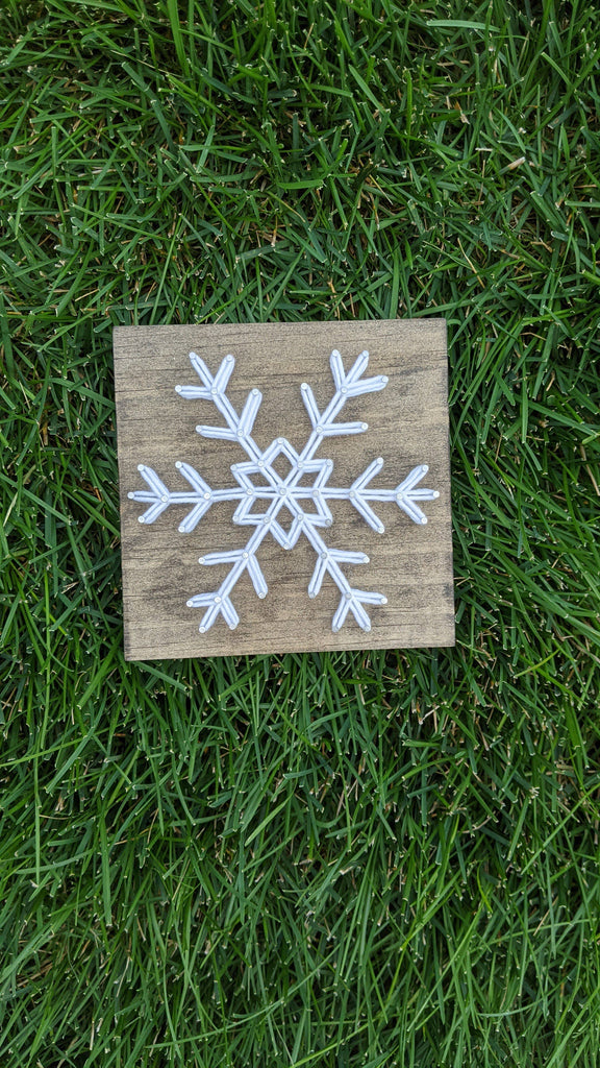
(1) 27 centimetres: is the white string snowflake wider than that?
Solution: No.
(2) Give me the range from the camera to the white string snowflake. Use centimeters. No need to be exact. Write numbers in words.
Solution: Thirty-two centimetres.
